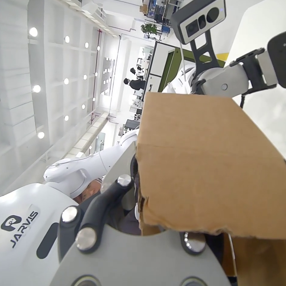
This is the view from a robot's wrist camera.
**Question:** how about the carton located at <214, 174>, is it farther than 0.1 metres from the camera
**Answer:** No

